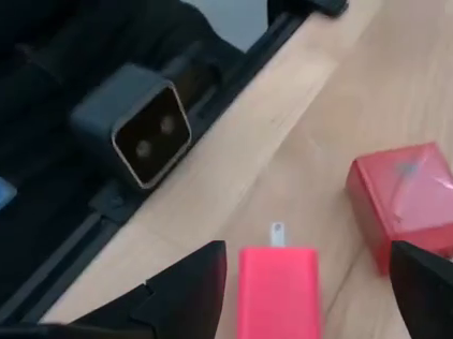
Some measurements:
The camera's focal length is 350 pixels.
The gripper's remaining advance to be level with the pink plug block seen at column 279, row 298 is 0.8 cm.
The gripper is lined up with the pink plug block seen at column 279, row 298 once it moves 0.8 cm to the left and 2.3 cm down.
